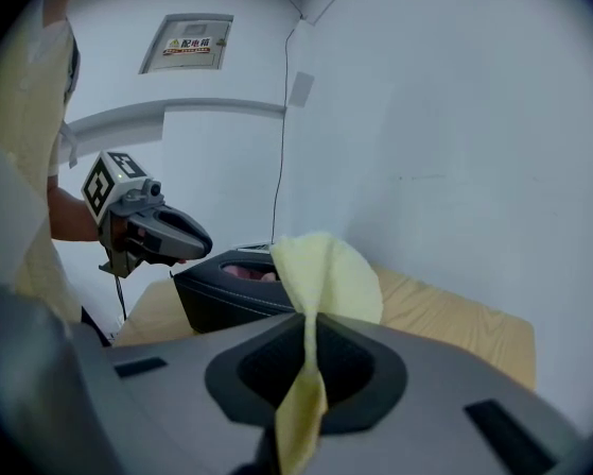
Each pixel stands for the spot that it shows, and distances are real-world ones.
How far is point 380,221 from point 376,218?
19mm

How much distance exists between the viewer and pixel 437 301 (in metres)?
0.235

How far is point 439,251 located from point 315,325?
1.278 feet

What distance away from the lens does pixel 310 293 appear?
0.352 feet

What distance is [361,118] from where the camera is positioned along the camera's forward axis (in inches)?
18.21

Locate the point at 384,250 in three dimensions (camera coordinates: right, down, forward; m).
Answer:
(0.274, 0.041, 0.456)

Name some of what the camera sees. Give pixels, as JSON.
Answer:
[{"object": "wall sign", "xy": [186, 40]}]

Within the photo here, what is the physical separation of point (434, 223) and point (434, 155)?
0.554ft

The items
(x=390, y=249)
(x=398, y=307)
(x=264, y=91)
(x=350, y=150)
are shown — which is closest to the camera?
(x=398, y=307)

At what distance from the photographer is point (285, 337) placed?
7.9 centimetres

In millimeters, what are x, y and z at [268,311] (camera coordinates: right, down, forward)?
(-27, 72, 146)

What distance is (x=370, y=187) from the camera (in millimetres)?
480

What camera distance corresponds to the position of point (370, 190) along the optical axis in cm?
48.3

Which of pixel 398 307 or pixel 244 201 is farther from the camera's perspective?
pixel 244 201

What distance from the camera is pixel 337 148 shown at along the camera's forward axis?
23.36 inches

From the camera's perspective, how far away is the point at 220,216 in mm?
810

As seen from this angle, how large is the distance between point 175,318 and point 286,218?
2.630ft

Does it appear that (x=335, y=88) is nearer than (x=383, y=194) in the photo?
No
